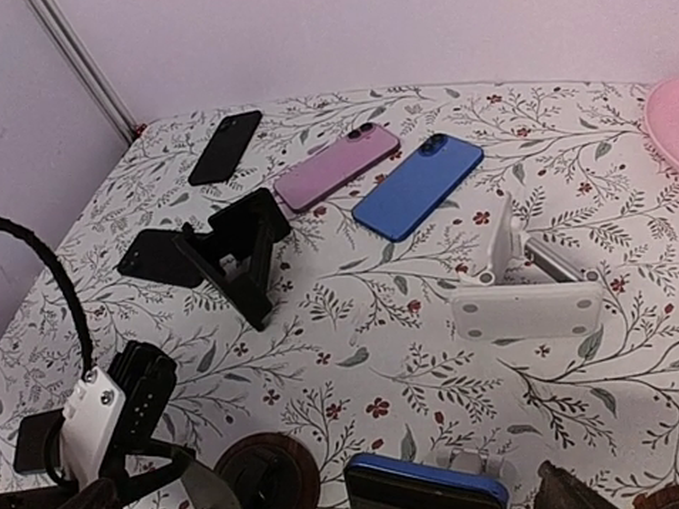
Estimate the distance between the camera and the point at column 32, row 421.
Answer:
44.3 cm
Estimate the distance between the camera and the point at column 245, row 110.
Answer:
72.6 cm
Estimate the distance between the camera and the point at column 259, row 152.
Answer:
63.0 cm
Estimate the distance between the camera and the point at column 372, row 175.
Answer:
52.5 cm
